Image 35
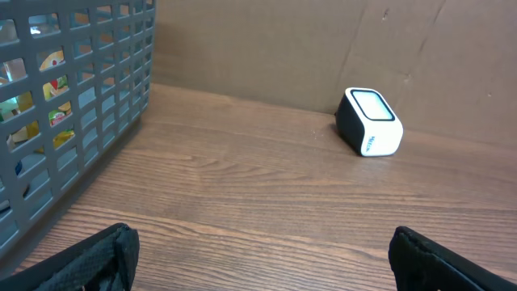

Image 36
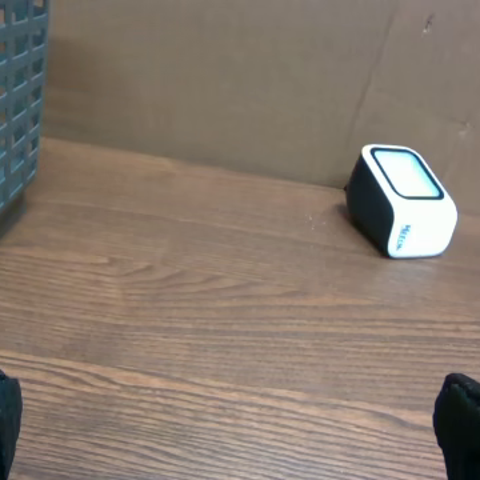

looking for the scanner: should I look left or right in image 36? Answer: Right
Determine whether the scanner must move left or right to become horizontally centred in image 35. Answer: Left
